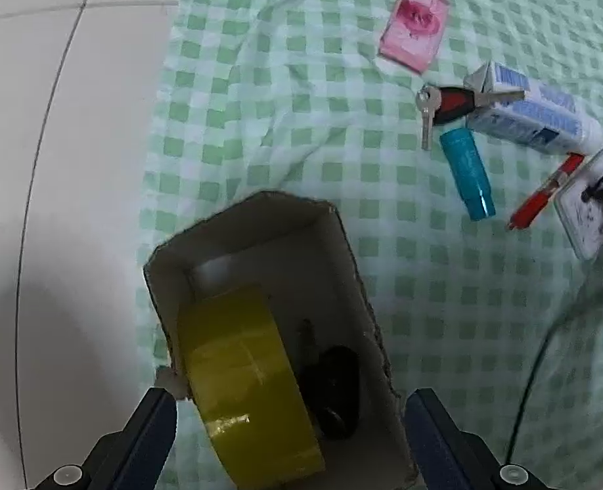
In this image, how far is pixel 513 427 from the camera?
28.8 centimetres

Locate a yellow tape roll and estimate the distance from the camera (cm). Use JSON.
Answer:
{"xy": [249, 385], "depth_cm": 15.9}

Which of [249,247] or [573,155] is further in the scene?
[573,155]

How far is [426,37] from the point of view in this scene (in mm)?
281

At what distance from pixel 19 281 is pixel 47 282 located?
0.027 meters

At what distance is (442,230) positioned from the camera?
0.286m

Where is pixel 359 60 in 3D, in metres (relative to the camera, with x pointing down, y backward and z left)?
(-0.143, -0.286, -0.045)

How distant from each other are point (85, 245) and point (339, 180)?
7.24 inches

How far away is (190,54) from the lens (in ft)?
0.893

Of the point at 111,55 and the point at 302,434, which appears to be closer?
the point at 302,434

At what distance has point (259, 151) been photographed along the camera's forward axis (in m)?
0.269

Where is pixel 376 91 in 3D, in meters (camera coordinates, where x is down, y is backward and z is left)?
(-0.117, -0.286, -0.057)

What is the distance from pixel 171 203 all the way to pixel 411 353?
7.81 inches

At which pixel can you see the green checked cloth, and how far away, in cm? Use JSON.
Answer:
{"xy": [291, 8], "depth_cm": 28.1}

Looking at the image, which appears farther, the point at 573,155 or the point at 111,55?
the point at 573,155

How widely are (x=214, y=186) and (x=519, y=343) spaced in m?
0.268

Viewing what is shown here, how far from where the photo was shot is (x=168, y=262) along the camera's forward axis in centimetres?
18.7

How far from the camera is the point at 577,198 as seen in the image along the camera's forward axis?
296 millimetres

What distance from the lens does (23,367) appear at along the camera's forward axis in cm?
24.1
